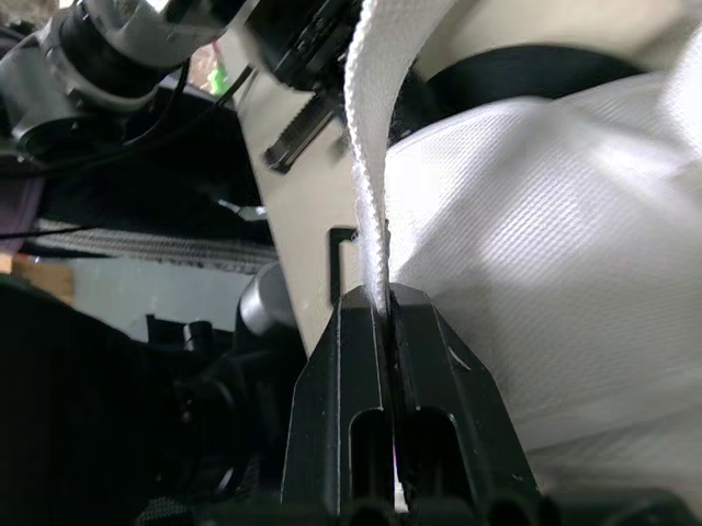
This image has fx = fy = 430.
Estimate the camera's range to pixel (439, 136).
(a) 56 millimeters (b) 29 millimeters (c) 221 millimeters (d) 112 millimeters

(d) 112 millimeters

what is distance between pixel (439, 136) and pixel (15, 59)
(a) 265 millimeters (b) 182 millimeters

(a) 265 millimeters

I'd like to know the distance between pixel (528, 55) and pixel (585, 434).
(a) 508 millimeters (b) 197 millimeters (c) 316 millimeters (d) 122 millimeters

(d) 122 millimeters

